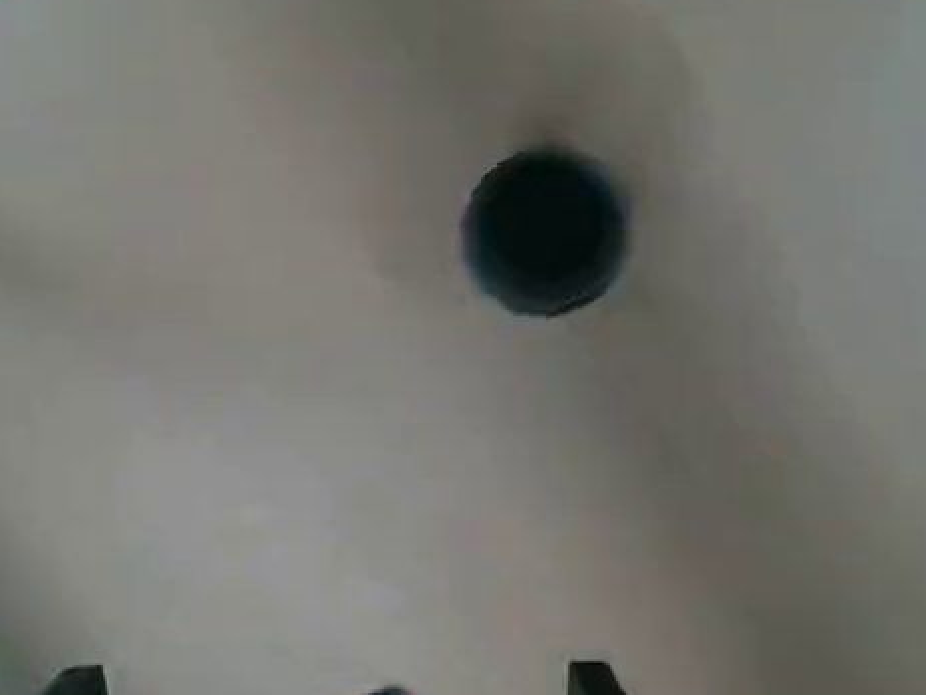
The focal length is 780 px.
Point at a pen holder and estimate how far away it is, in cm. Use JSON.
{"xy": [546, 232], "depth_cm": 49.7}
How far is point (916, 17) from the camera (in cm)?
43.5
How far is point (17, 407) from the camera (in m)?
0.64
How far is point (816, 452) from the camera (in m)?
0.51
